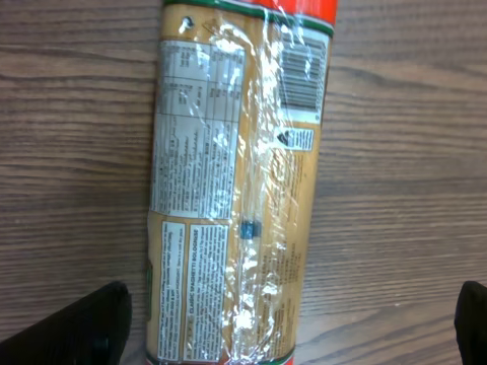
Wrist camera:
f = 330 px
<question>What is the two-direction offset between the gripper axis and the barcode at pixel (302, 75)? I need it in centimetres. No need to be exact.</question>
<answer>right: 1 centimetre; up: 5 centimetres</answer>
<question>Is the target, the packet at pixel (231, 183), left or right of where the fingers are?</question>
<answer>left</answer>
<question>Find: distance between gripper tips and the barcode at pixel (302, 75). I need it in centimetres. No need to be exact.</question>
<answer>11 centimetres</answer>
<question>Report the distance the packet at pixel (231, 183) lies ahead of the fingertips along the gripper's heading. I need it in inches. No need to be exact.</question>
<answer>3 inches</answer>
